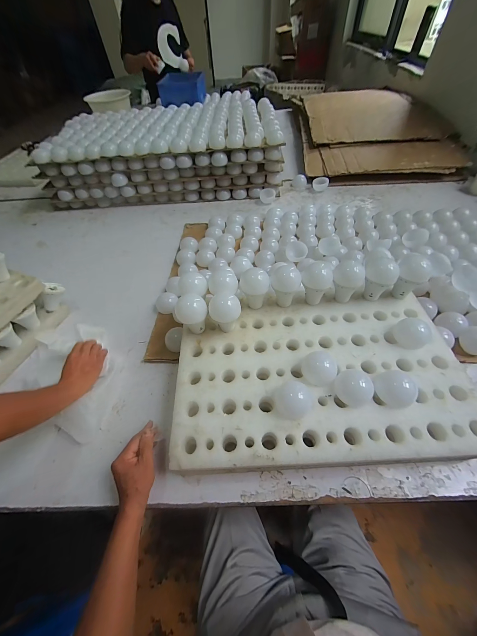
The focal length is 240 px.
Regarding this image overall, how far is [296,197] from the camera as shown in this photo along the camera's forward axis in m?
1.05

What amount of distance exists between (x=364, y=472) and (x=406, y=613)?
1012 millimetres

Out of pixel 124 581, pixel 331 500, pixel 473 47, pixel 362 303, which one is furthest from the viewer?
pixel 473 47

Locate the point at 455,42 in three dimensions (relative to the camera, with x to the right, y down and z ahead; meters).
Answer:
(1.037, -1.315, 1.145)

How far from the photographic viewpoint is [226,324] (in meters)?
0.54

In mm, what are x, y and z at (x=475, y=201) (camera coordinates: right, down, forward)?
(901, -444, 910)

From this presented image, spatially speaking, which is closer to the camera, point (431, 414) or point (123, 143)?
point (431, 414)

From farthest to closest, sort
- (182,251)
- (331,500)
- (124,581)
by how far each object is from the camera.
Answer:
1. (182,251)
2. (331,500)
3. (124,581)

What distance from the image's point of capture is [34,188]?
4.238 ft

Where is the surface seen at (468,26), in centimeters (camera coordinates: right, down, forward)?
(103.3, -130.8, 107.4)

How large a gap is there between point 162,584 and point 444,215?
1678 millimetres

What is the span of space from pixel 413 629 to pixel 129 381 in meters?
0.66

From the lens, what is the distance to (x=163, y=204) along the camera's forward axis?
1087mm

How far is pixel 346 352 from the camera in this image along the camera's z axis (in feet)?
1.64

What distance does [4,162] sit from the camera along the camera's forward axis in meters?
1.48

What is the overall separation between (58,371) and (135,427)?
22.4cm

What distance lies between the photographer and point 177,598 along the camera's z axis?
2.886 feet

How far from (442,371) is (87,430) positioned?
2.382 ft

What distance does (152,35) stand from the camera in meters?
1.69

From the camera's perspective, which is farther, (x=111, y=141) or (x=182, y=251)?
(x=111, y=141)

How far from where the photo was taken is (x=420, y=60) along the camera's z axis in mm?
1505

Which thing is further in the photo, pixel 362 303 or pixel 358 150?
pixel 358 150

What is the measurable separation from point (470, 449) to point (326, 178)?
3.416 ft
